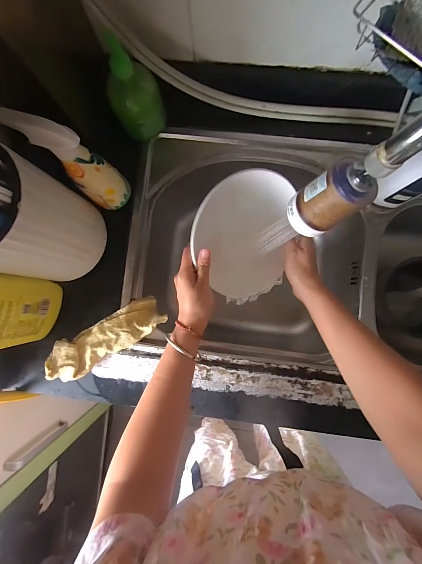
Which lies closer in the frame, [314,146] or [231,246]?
[231,246]

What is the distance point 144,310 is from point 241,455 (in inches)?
18.38

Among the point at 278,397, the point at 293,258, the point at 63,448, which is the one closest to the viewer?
the point at 293,258

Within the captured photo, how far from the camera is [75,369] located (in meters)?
0.447

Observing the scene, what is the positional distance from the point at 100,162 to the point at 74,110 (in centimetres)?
9.7

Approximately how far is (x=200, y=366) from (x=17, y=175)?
1.204 feet

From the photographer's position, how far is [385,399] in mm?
299

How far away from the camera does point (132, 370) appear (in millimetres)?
467

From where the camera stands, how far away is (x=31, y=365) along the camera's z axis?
0.489 metres

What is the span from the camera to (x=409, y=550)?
0.608 feet

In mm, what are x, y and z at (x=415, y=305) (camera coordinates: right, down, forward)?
(453, 52, 592)

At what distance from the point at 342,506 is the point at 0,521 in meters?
0.765

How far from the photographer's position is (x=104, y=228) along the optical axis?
18.35 inches

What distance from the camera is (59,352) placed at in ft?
1.504

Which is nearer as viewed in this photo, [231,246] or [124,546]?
[124,546]

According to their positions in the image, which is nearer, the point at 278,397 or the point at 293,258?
the point at 293,258

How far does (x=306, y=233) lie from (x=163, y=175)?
316 millimetres

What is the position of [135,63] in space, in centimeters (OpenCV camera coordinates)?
(-11.0, -31.7, 38.9)

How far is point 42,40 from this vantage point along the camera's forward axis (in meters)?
0.326

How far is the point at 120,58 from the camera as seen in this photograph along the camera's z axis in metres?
0.370

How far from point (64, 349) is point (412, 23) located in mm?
633

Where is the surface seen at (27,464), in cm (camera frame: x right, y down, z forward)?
(-42.8, 42.3, 62.1)

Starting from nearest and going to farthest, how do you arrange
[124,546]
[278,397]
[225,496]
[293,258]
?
[124,546] → [225,496] → [293,258] → [278,397]
